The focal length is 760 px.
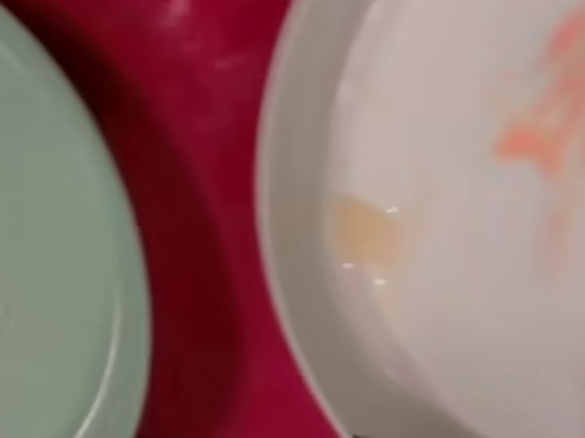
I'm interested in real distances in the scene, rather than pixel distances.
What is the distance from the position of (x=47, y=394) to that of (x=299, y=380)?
0.070 metres

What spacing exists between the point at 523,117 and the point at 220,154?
0.066 metres

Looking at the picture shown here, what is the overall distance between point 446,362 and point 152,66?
3.81 inches

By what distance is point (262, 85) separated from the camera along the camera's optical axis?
0.172 m

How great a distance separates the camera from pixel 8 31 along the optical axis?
167 millimetres

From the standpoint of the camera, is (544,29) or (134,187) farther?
(134,187)

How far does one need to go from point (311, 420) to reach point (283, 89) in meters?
0.091

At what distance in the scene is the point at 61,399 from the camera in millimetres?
204

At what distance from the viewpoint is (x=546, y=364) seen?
179 mm

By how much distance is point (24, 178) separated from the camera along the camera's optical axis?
0.610ft

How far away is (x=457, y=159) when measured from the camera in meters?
0.165

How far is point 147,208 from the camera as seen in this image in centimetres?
18.8

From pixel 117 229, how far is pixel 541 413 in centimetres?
10.7

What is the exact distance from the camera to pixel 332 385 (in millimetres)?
172

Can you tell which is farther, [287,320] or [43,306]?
[43,306]

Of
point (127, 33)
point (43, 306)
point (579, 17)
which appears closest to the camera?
point (579, 17)

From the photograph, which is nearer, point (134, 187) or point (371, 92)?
point (371, 92)

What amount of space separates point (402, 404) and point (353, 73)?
79 millimetres

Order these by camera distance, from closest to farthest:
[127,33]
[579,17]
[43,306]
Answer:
[579,17]
[127,33]
[43,306]

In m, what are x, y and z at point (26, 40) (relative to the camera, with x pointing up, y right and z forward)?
(0.041, -0.061, 0.166)

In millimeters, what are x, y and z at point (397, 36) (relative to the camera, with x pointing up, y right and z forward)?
(37, 20, 157)

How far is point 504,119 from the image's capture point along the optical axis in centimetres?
16.1

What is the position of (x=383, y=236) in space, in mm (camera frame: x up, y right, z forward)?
(-4, 19, 174)
